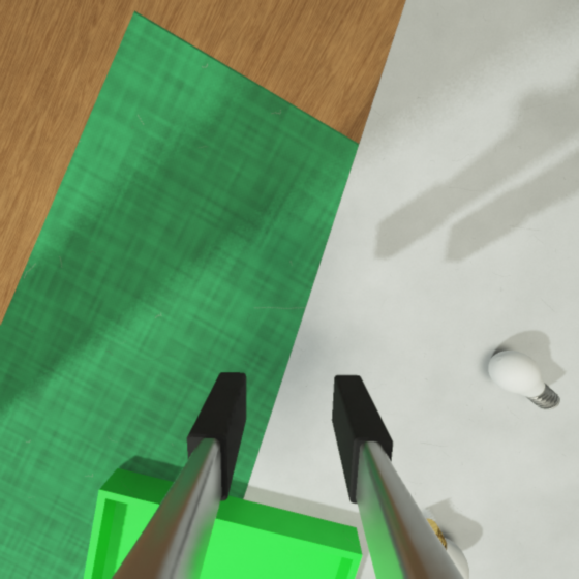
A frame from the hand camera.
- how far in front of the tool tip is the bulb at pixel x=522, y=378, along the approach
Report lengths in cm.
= 5.5
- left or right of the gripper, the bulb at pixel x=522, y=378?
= right
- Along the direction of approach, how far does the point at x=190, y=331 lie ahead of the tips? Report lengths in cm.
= 8.8
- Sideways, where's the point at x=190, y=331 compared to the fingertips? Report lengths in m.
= left 0.068
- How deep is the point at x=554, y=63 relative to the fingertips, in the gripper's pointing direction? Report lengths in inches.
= 3.6
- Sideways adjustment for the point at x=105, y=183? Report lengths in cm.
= left 11.8
